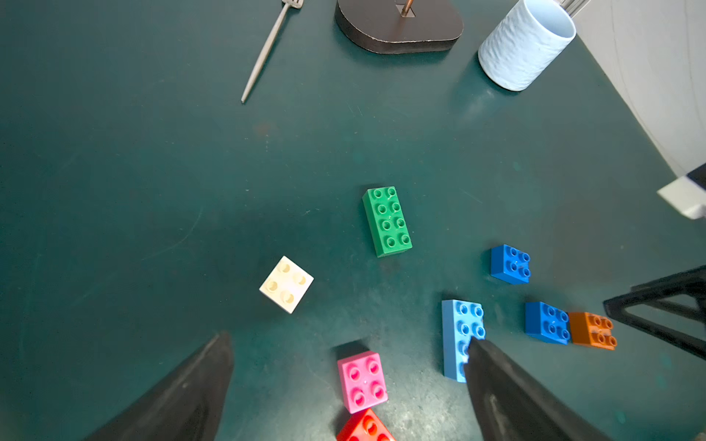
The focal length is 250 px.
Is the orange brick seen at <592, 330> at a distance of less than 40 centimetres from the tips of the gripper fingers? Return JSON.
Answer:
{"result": true}
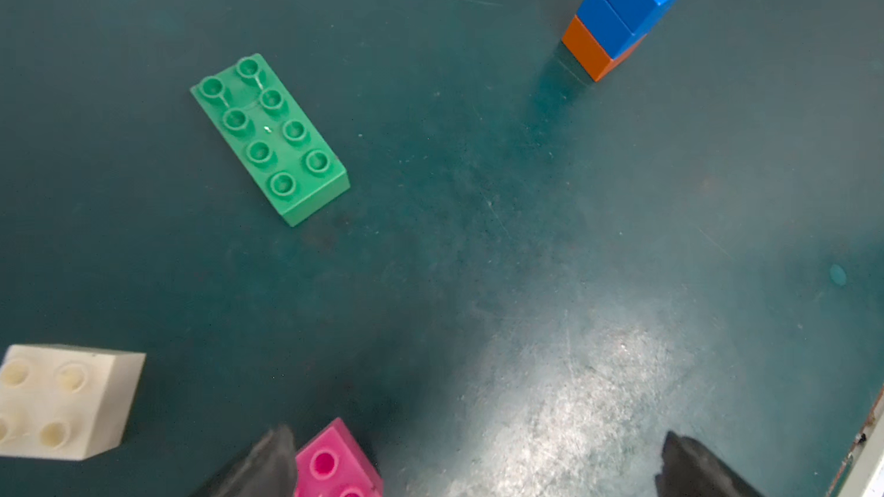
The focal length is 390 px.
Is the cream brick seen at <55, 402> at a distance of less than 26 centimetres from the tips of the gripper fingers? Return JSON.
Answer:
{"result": true}
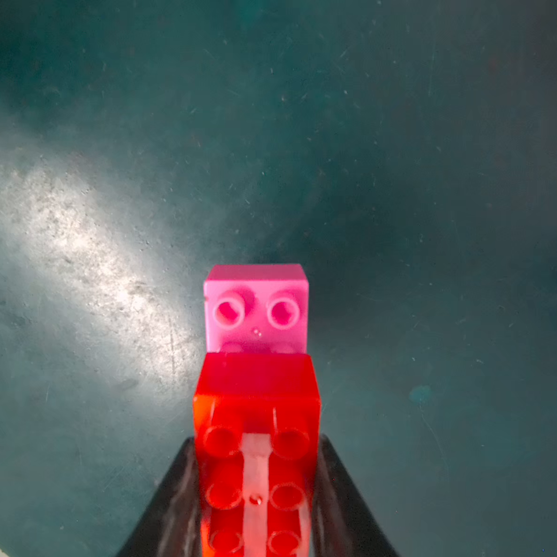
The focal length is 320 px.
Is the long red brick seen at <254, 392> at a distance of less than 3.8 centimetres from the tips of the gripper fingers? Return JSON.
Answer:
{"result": true}
